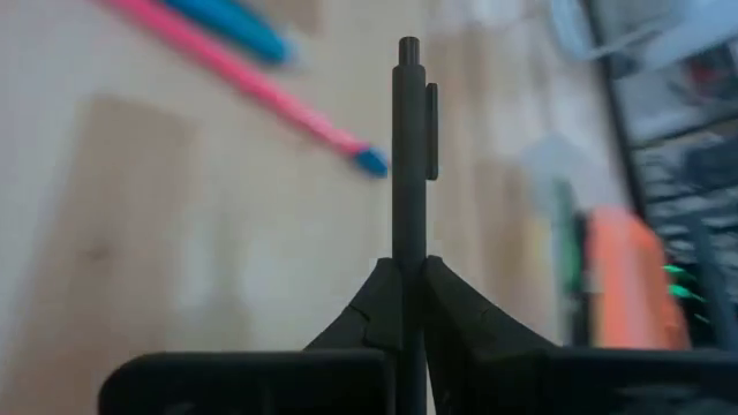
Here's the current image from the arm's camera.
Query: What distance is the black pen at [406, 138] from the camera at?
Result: It's about 10.3 centimeters away.
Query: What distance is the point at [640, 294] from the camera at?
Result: It's about 38.0 centimeters away.
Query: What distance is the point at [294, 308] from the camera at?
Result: It's about 15.9 centimeters away.
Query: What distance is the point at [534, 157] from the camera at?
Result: It's about 31.1 centimeters away.
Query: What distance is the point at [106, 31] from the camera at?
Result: It's about 14.0 centimeters away.
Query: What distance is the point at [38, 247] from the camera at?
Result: It's about 11.2 centimeters away.
